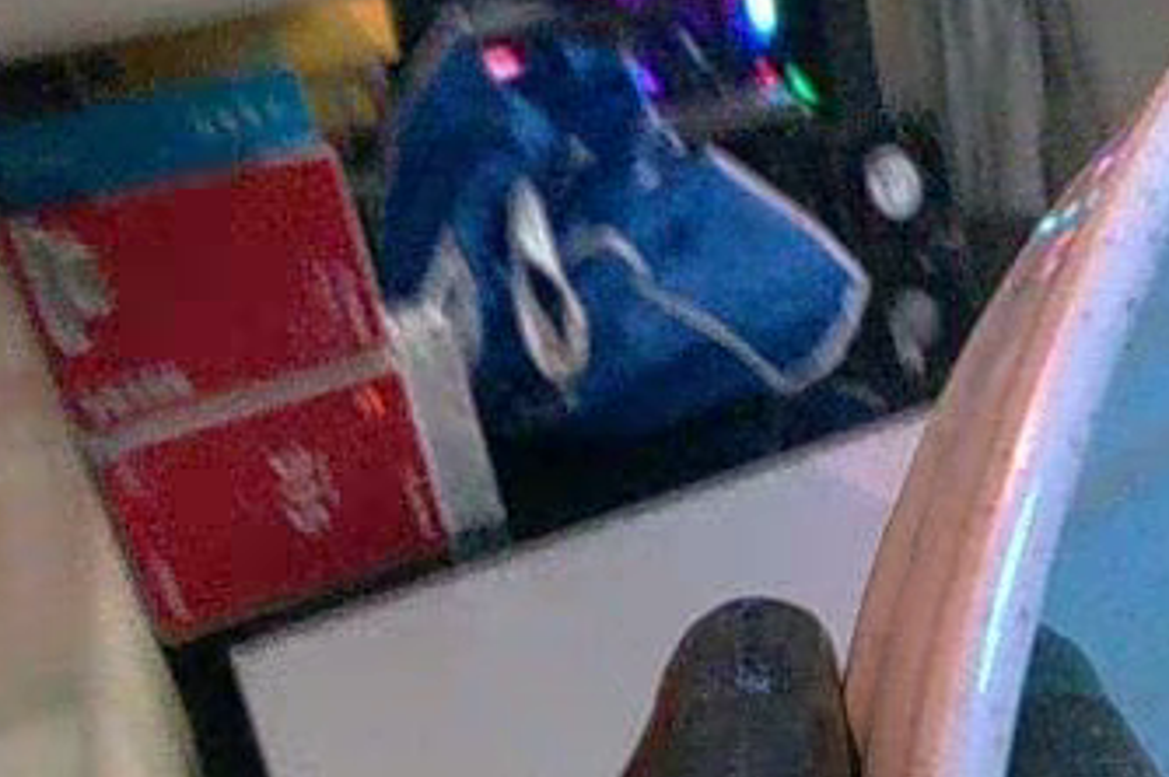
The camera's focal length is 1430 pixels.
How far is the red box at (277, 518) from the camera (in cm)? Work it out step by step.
Physical span ≈ 10.2 cm
Edges: (246, 414), (301, 598)
Apparent span = √((301 - 246)² + (598 - 414)²) = 192 px
Depth = focal length × physical span / apparent span = 1430 × 10.2 / 192 = 76.0 cm
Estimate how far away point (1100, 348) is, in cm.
6.6
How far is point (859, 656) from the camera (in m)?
0.084
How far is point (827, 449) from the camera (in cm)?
79.7
